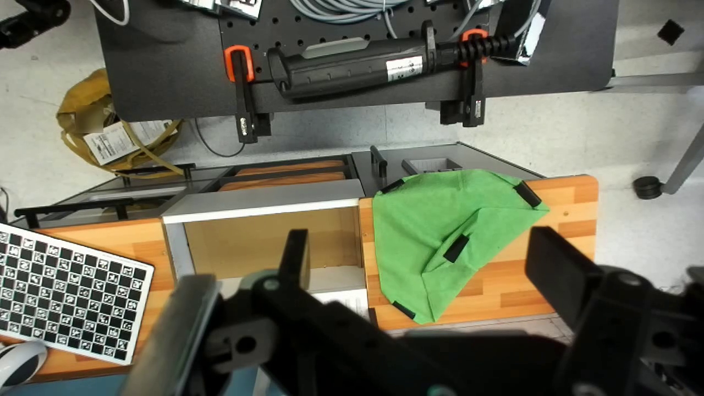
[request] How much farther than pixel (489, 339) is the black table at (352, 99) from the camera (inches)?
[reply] 22.2 inches
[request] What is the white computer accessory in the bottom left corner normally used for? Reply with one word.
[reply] Pointing
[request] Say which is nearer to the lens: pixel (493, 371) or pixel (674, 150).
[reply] pixel (493, 371)
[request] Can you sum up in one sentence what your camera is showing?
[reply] It's a view down onto a workspace with a dark table at the top, wooden surfaces and an open drawer below it, a green cloth on the right and a checkered board on the left.
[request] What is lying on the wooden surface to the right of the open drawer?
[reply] It is a green cloth with small black patches on it.
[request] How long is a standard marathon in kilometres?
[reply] About 42.2 kilometres
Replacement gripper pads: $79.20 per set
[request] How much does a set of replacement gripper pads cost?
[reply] $79.20 per set
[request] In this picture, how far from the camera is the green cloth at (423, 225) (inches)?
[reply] 27.0 inches
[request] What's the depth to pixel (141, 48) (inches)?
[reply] 24.6 inches
